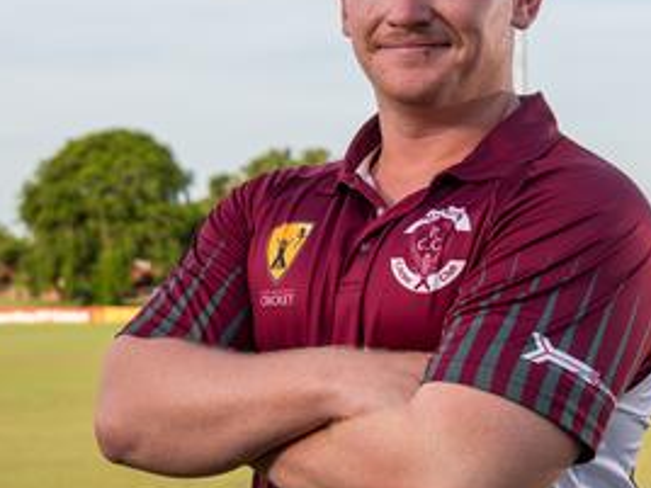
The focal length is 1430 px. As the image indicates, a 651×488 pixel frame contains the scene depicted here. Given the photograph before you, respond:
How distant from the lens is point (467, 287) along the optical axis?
2.40 metres

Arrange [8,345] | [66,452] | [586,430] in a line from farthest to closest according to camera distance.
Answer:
[8,345]
[66,452]
[586,430]

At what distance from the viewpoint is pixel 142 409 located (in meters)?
2.72

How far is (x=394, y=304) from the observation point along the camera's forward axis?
2489 millimetres

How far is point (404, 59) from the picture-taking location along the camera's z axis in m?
2.49

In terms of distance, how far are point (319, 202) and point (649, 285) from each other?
0.64 meters

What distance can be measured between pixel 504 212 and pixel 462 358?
0.93ft

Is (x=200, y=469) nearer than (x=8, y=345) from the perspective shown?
Yes

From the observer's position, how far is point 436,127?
2.57m

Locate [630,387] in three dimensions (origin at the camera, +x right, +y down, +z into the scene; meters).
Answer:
(0.53, 0.25, 2.47)

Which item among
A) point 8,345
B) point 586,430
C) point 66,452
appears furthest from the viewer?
point 8,345

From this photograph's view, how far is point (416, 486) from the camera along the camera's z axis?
227 centimetres

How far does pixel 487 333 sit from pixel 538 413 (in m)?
0.16

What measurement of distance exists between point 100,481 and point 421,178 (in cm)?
1217

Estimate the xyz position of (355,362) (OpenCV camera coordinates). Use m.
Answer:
(0.05, 0.20, 2.41)

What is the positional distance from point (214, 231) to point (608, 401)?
1.00 meters

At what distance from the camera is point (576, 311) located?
7.63 feet

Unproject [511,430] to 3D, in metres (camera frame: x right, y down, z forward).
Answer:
(0.29, 0.30, 2.26)

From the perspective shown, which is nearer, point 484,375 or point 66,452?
point 484,375

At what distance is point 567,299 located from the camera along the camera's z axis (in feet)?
7.67

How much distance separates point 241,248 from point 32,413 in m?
19.1

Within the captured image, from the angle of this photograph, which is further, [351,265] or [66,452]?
[66,452]

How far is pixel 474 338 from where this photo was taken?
232cm
